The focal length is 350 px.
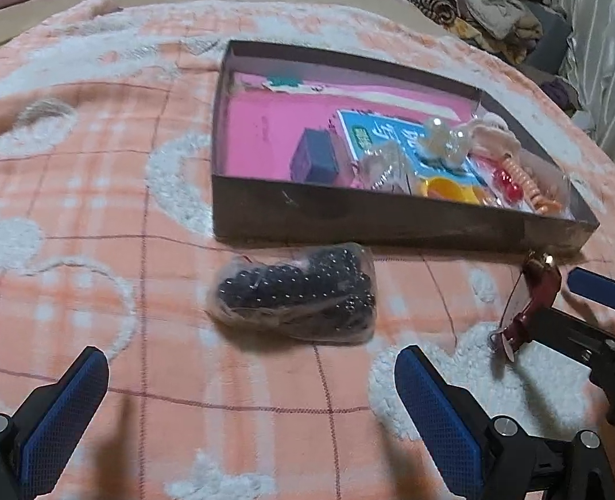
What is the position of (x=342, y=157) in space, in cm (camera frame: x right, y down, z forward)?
(2.6, -6.6, 24.7)

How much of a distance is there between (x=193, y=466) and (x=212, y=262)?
95 millimetres

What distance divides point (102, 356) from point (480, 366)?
0.176 meters

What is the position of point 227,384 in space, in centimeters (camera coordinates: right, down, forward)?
(-3.1, 5.5, 13.3)

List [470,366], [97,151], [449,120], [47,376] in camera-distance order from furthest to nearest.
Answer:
[449,120]
[97,151]
[470,366]
[47,376]

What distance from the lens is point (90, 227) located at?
163 mm

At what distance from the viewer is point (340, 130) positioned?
0.270 m

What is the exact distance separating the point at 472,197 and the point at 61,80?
1.289 feet

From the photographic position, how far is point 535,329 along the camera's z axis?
0.157 metres

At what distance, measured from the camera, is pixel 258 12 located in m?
0.531

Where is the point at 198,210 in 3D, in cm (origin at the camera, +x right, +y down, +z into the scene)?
(-6.0, -2.3, 19.0)

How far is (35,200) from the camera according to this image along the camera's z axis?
6.63 inches

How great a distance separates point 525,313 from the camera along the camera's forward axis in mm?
166

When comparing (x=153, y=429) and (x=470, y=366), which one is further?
(x=470, y=366)

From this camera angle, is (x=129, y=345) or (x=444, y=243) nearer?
(x=129, y=345)

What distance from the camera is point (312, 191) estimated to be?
163 mm

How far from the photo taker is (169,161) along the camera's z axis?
0.690ft

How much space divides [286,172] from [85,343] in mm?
157

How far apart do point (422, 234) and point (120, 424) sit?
17.8cm

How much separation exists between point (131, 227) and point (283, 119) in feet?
0.508

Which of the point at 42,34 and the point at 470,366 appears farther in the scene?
the point at 42,34

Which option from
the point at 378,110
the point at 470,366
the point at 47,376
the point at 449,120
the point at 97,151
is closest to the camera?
the point at 47,376

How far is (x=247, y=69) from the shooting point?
31.6 cm
